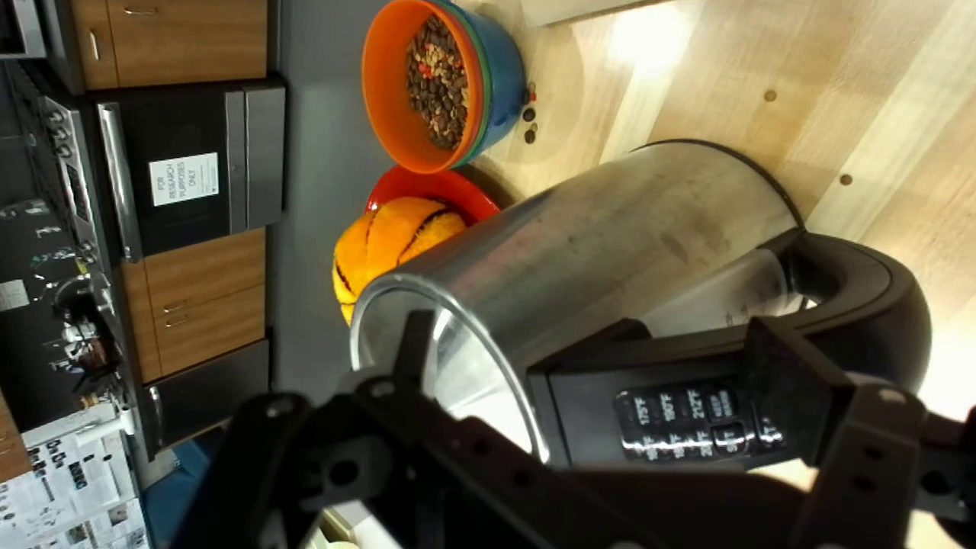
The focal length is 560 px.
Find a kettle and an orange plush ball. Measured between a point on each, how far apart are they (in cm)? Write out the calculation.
Kettle: at (595, 294), depth ≈ 21.4 cm
Orange plush ball: at (412, 223), depth ≈ 45.6 cm
Gap in the image plane ≈ 11.4 cm
Depth gap = 45.6 − 21.4 = 24.2 cm
Total distance = √(gap in the image plane² + depth gap²) = √(11.4² + 24.2²) = 26.8 cm
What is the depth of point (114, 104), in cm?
244.3
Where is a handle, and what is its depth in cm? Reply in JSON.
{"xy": [113, 139], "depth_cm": 249.2}
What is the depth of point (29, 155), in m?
2.882
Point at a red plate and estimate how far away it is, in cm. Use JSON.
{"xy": [445, 187], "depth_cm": 48.3}
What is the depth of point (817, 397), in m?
0.127
